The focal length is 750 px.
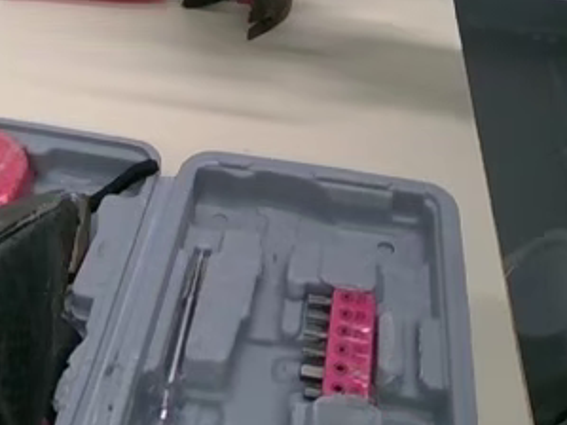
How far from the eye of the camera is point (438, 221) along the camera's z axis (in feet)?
1.004

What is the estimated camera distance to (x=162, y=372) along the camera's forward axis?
251 mm

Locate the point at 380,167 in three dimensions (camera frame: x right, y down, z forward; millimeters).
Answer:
(46, -21, 356)

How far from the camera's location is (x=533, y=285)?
1.311ft

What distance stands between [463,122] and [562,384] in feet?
0.454

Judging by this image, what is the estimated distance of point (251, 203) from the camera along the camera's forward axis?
1.053 feet

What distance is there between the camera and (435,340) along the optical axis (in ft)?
0.876

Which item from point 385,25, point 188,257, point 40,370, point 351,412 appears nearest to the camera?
point 40,370

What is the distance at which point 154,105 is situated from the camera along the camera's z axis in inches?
14.74

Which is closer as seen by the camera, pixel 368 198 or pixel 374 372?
pixel 374 372

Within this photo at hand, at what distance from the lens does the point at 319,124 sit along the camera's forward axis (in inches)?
14.81

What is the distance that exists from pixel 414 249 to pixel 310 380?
3.23 inches

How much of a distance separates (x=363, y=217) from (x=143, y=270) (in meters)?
0.098

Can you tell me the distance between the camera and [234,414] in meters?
0.255

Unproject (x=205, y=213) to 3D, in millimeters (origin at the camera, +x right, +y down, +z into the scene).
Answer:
(-32, 0, 312)

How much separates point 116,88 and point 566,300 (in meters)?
0.252

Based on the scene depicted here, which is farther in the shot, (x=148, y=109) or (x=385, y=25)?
(x=385, y=25)

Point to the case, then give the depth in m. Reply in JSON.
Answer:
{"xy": [416, 257], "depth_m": 0.309}
